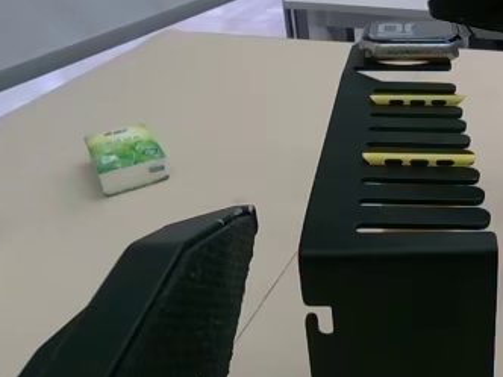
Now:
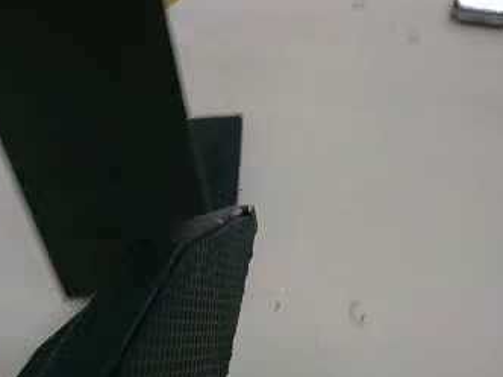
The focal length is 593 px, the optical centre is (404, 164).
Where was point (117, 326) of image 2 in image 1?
on the gripper
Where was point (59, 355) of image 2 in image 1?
on the gripper
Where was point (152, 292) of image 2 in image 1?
on the gripper
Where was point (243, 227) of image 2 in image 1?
on the gripper
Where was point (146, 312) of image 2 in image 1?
on the gripper
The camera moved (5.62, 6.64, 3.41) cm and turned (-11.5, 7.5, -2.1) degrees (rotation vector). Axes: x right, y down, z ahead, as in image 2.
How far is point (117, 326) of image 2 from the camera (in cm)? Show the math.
In image 1: it moves with the camera, so can't triangulate
Depth: about 6.2 cm
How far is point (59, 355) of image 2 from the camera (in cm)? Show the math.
In image 1: it moves with the camera, so can't triangulate
Depth: about 6.0 cm
